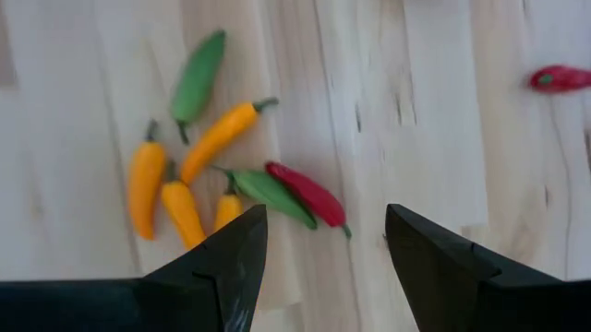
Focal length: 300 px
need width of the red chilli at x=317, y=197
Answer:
about 0.5 in
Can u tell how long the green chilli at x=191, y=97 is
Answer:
about 2.2 in
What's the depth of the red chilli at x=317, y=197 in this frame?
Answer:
about 6.7 in
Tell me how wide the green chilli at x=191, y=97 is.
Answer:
about 0.7 in
